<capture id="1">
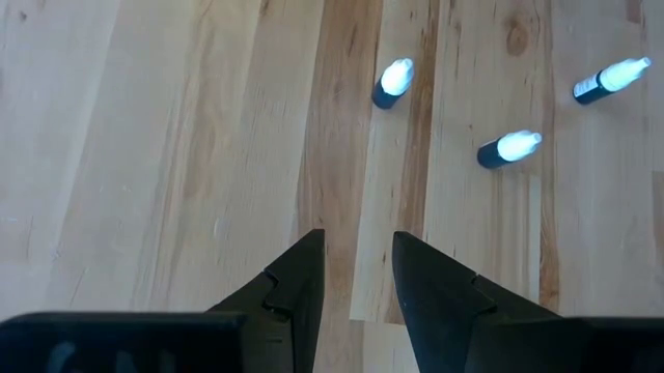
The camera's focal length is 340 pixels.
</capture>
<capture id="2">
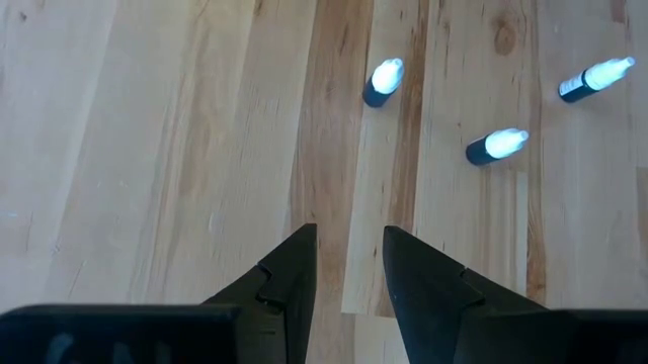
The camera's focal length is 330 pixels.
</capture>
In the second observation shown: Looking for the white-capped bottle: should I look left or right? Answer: right
